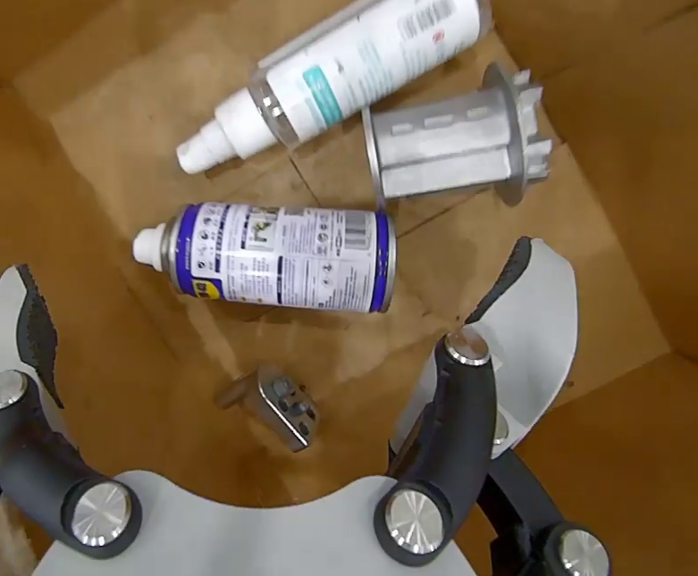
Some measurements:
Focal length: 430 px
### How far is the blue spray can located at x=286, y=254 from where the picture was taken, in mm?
172

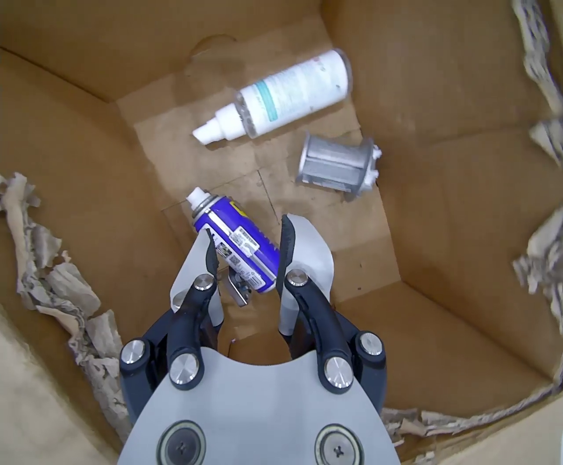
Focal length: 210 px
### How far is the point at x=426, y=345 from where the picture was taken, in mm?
160

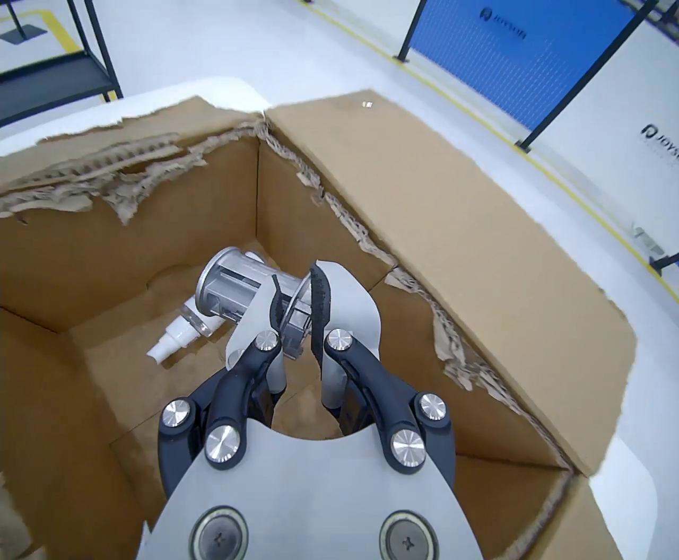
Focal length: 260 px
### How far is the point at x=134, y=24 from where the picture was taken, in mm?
1822

